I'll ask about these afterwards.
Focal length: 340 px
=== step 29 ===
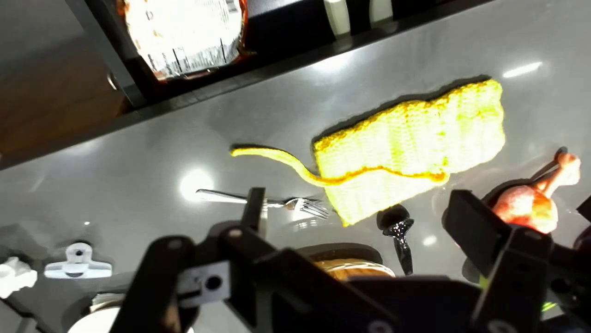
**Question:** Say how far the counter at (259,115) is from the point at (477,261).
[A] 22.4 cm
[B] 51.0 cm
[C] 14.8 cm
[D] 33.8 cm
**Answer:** [D]

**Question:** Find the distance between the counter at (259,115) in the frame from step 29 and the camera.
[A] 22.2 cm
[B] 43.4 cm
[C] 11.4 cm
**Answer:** [B]

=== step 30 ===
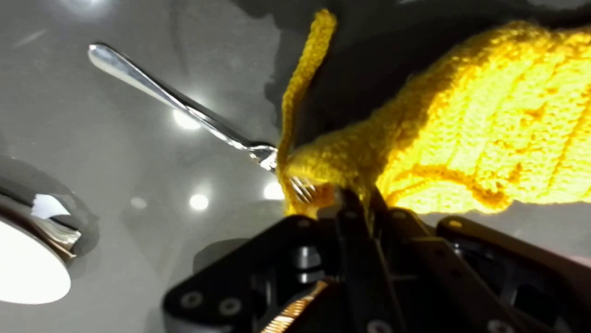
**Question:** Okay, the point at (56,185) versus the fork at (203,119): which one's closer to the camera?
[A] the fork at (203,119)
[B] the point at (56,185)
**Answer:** [A]

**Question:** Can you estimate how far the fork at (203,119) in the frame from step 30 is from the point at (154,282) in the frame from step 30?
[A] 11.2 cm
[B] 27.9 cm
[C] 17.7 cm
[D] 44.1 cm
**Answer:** [B]

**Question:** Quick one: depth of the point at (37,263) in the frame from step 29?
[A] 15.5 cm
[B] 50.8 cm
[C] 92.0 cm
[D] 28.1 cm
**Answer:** [B]

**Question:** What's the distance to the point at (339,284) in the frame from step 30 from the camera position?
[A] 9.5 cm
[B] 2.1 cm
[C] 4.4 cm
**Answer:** [A]

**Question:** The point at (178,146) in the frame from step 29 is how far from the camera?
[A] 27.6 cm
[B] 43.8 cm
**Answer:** [B]

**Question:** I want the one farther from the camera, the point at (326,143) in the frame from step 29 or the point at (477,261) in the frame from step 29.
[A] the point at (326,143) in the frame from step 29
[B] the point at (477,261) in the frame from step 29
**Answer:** [A]

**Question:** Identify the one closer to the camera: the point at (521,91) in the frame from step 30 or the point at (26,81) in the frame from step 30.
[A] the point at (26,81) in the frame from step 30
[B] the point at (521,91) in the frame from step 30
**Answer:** [B]

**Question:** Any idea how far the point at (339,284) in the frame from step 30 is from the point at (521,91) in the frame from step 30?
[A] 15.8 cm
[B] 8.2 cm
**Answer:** [A]

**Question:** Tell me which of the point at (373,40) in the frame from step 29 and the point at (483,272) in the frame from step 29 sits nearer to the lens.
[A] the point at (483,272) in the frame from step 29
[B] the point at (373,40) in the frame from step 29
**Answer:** [A]

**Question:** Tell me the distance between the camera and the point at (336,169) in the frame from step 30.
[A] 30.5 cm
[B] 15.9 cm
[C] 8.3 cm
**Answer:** [B]

